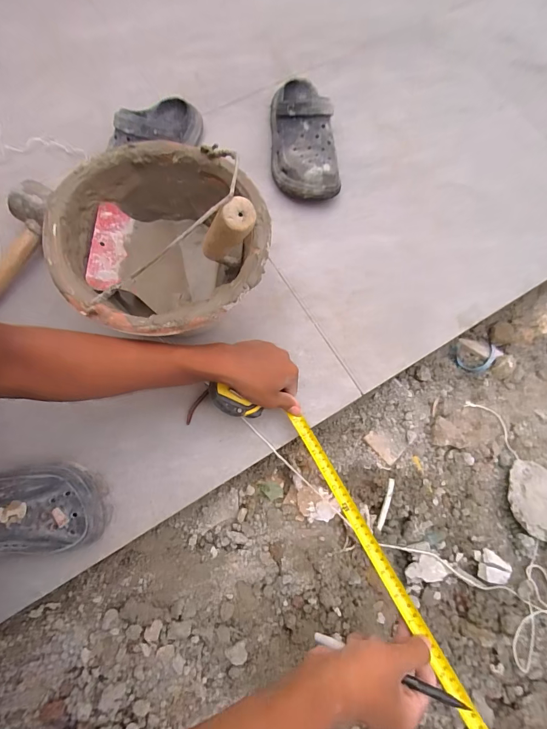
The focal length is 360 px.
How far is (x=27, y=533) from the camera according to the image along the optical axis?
41.1cm

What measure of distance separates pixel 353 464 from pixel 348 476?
0.019 metres

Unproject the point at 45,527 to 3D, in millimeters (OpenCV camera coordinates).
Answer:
(-267, 191, 419)

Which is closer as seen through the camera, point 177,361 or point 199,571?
point 177,361

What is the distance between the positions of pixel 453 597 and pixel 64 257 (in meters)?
0.662

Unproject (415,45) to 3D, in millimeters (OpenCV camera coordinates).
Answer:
(287, -646, 723)

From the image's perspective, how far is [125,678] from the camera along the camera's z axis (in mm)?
454

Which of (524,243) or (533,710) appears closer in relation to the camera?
(533,710)

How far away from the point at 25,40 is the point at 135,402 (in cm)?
76.5

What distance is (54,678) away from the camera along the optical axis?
0.460 m

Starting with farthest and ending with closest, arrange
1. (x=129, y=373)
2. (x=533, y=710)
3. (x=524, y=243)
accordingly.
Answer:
(x=524, y=243) → (x=533, y=710) → (x=129, y=373)

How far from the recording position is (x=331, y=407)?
51.0 centimetres

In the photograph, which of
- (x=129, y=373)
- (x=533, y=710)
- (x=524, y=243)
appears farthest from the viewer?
(x=524, y=243)

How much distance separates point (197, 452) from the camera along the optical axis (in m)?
0.487

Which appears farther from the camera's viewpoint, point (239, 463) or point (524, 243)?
point (524, 243)

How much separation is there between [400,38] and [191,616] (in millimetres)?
1106

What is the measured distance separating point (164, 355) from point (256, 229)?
0.175 metres

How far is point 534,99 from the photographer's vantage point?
2.234 ft

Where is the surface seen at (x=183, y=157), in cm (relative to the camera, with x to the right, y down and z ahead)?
(-11.0, -25.3, 43.7)

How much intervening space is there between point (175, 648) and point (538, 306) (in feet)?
2.487

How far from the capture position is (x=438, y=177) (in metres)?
0.624

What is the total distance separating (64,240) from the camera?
0.408 metres

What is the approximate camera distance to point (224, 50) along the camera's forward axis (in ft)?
2.258
